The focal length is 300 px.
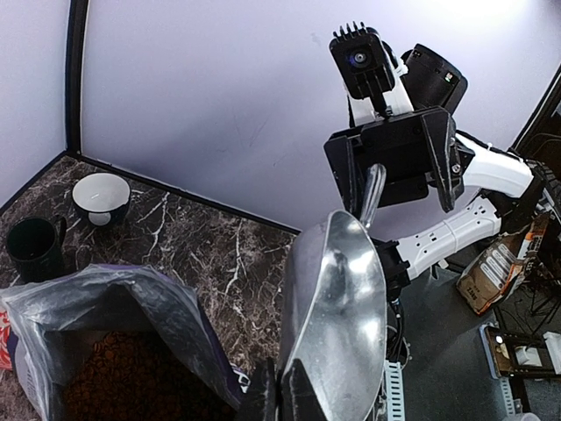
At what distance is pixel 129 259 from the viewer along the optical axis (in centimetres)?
48.2

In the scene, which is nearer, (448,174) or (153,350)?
(448,174)

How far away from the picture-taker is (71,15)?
0.447 m

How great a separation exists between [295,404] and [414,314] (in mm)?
640

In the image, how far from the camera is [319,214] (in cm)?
72.0

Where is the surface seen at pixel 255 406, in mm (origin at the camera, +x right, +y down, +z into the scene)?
(-4, 48, 64)

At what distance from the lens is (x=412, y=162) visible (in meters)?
0.218

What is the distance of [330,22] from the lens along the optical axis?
0.459 metres

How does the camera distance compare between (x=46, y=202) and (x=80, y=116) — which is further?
(x=80, y=116)

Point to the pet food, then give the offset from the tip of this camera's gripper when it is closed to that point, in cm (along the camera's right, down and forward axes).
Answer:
[110, 380], offset (-15.2, 10.0, 12.5)

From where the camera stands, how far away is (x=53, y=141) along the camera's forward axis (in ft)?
1.908

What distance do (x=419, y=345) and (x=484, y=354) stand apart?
23.0 cm

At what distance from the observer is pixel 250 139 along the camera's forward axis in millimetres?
623

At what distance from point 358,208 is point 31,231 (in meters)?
0.478

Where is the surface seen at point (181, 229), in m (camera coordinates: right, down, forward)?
(-0.181, 0.035, 0.573)

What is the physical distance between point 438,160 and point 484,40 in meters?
0.495

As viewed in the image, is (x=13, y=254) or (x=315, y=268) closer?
(x=315, y=268)

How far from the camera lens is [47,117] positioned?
1.737ft
